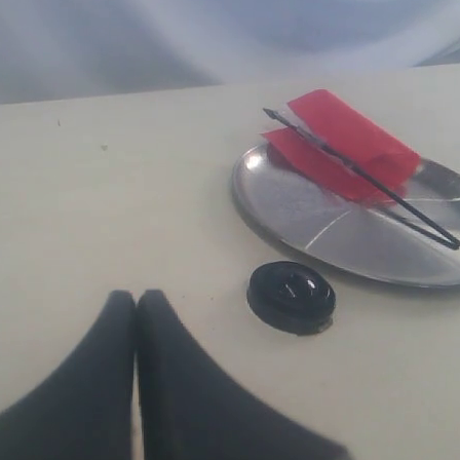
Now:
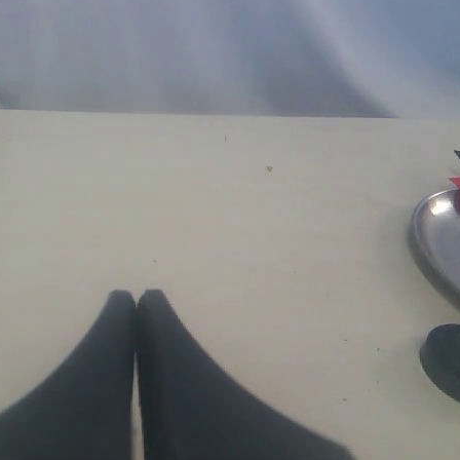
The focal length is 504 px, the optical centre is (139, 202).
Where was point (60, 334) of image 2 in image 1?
out of view
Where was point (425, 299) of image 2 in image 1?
[248, 245]
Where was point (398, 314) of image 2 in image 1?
[227, 263]
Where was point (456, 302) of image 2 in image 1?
[273, 243]
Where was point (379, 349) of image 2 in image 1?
[213, 298]
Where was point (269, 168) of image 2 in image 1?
[104, 147]
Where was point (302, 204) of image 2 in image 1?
[137, 177]
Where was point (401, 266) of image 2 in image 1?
[227, 219]
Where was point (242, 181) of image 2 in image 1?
[79, 163]
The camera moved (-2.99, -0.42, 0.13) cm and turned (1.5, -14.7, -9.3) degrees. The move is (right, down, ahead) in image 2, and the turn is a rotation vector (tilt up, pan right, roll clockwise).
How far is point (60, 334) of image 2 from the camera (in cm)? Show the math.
Same point in image 1: out of view, so can't triangulate
Depth by eye ≈ 35.2 cm
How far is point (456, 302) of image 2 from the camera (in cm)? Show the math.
Same point in image 1: (273, 243)
Lens distortion: too large to triangulate
Depth by eye ≈ 40.1 cm
